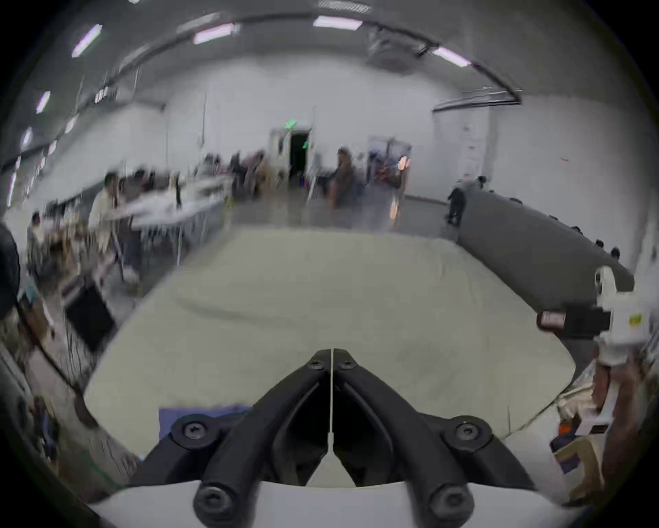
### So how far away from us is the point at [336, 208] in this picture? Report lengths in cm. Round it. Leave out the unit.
424

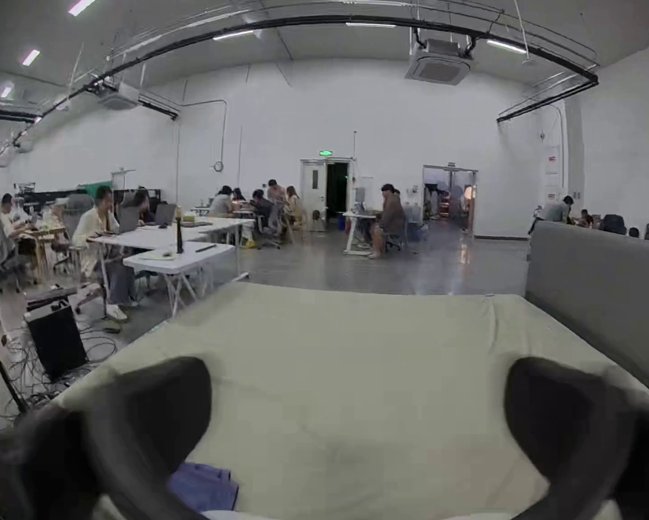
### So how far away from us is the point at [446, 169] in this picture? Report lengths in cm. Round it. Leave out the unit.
644

